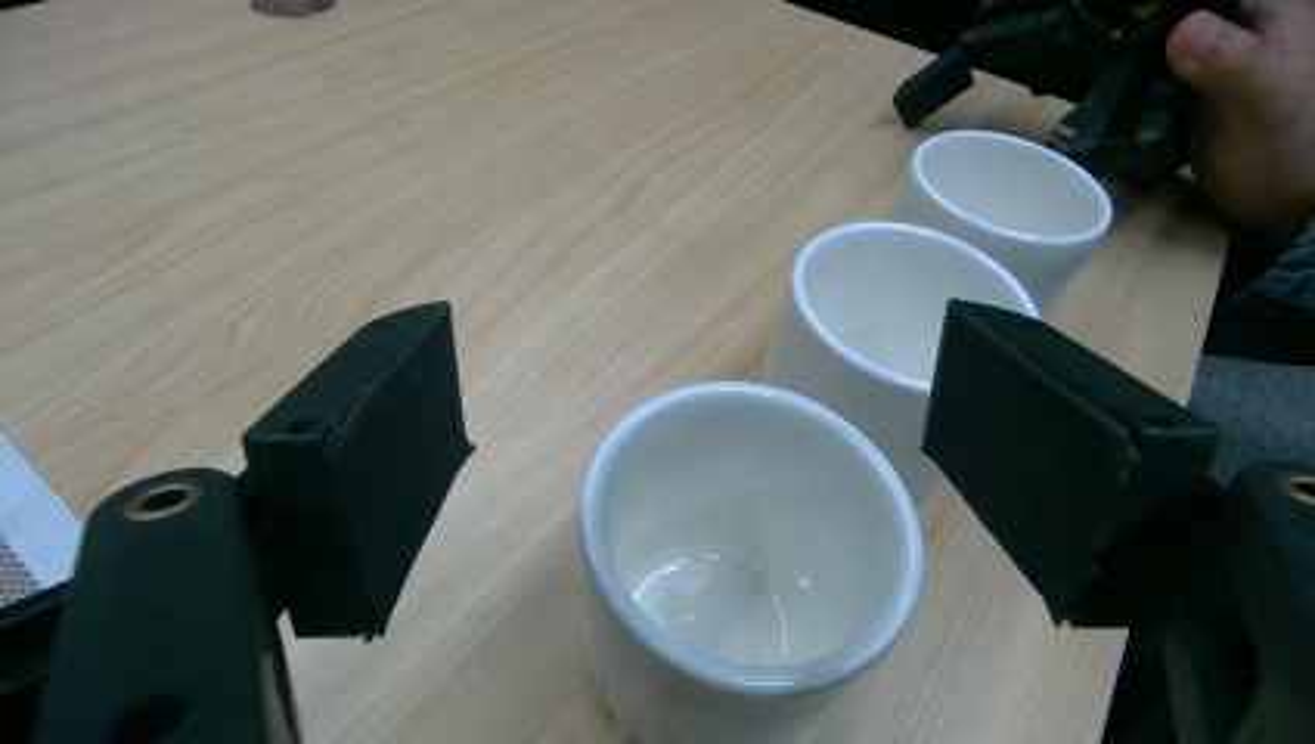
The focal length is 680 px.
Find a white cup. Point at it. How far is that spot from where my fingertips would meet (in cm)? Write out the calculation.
Where the fingertips would meet: at (687, 343), depth ≈ 10.8 cm
White cup: at (752, 534), depth ≈ 17.5 cm
Ahead = object depth - fingertip depth = 17.5 - 10.8 = 6.7 cm
Right of the fingertips ≈ 2.0 cm
Down from the fingertips ≈ 4.7 cm
Distance = √(ahead² + right² + down²) = √(6.7² + 2.0² + 4.7²) = 8.4 cm
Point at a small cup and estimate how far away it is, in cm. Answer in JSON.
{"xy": [879, 274], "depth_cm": 19.2}
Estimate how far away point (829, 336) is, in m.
0.157
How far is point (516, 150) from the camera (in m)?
0.326
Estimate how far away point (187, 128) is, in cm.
31.6
